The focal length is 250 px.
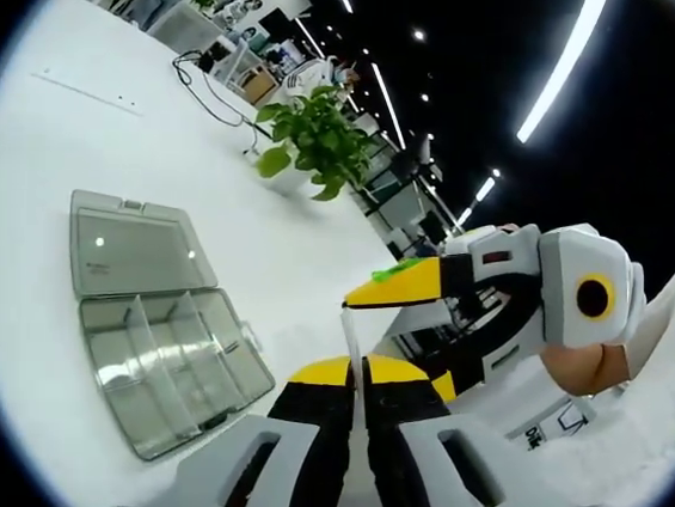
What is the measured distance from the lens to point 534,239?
12.6cm

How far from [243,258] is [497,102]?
12.369ft

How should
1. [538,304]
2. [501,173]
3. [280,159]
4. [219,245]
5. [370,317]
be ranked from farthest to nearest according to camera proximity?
[501,173]
[370,317]
[280,159]
[219,245]
[538,304]

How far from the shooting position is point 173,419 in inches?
4.77

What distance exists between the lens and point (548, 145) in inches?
82.53

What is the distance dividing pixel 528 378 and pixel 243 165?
2534 millimetres

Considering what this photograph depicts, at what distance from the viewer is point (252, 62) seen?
210.0cm

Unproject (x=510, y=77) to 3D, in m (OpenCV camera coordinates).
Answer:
(2.062, -2.145, 1.935)

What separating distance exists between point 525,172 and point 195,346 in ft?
14.007

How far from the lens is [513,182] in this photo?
3375 mm

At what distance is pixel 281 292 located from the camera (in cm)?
41.9

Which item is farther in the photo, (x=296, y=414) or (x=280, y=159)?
(x=280, y=159)

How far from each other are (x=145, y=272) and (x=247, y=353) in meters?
0.130

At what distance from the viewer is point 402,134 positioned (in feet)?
17.113

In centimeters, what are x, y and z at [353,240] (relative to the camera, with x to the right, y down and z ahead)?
(6.6, -5.3, 106.5)

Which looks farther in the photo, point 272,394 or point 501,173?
point 501,173

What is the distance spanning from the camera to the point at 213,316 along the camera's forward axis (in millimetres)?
244

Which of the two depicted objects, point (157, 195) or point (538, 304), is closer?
point (538, 304)

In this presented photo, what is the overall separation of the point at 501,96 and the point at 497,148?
1.052 meters

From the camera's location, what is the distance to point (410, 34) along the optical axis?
271.4 cm

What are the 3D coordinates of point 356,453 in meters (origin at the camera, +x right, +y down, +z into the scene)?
(0.017, 0.234, 0.224)

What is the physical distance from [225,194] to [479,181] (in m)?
5.152

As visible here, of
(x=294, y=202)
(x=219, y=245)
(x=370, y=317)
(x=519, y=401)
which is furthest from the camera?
(x=519, y=401)
